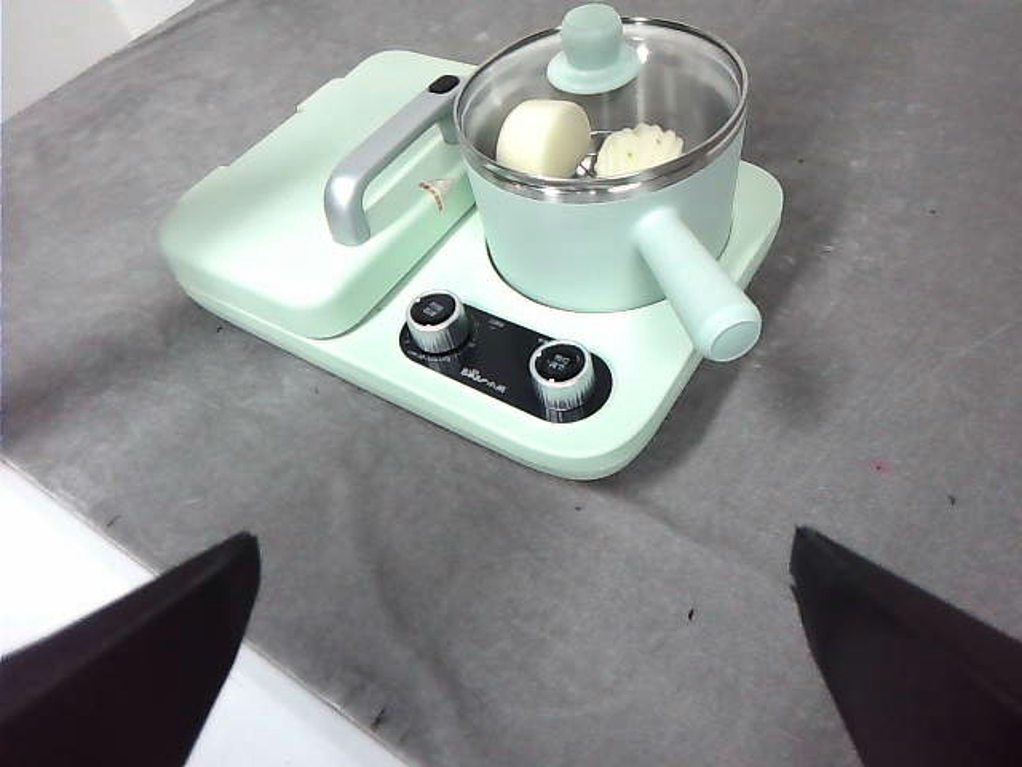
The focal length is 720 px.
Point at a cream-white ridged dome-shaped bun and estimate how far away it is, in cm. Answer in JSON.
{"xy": [641, 151], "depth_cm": 39.6}
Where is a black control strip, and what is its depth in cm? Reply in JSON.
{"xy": [494, 377], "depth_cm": 39.5}
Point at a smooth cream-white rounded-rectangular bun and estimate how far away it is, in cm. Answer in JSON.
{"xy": [543, 138], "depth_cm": 41.0}
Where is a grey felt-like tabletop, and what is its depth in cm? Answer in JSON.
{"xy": [893, 321], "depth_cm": 44.7}
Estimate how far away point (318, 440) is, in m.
0.457
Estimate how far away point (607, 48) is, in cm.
36.5
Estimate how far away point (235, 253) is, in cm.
44.5
